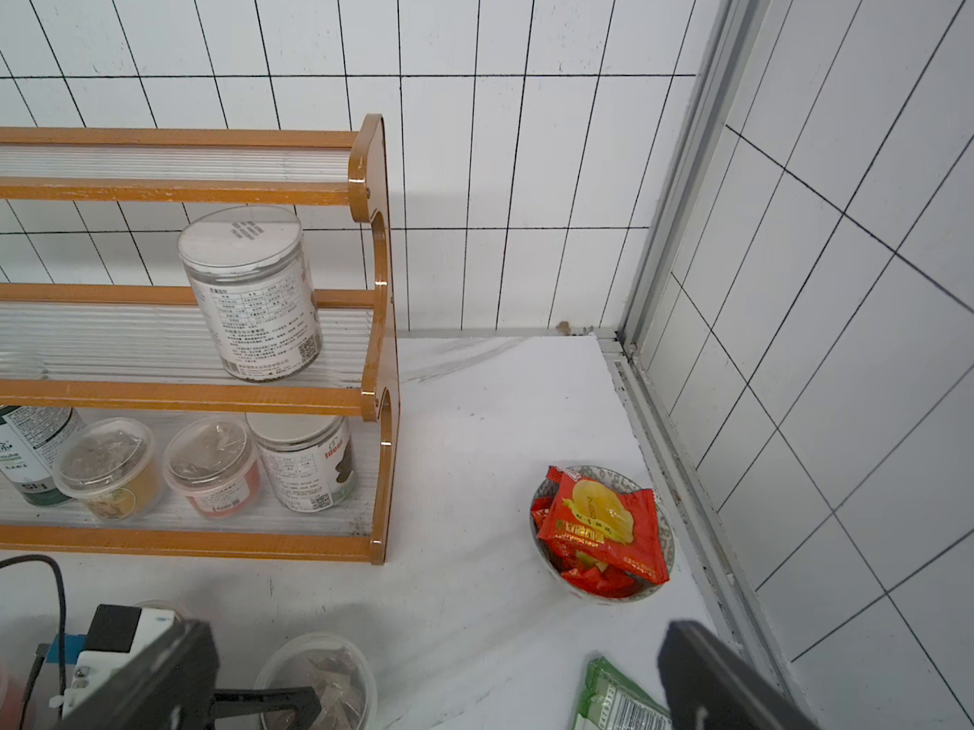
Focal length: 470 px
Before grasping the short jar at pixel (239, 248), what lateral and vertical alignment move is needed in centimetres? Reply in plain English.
Needs 13.5 centimeters left and 2.0 centimeters up to point at the short jar at pixel (239, 248).
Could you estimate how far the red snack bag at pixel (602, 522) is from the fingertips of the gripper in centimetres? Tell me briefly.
approx 32.7 centimeters
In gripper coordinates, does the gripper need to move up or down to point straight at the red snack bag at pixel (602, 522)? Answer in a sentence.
In the gripper frame, pointing straight at the red snack bag at pixel (602, 522) requires the gripper to move down.
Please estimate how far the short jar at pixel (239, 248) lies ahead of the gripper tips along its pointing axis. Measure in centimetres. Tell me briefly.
Estimated 25.3 centimeters.
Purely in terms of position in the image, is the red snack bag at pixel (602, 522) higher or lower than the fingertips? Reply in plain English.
The red snack bag at pixel (602, 522) is higher in the image.
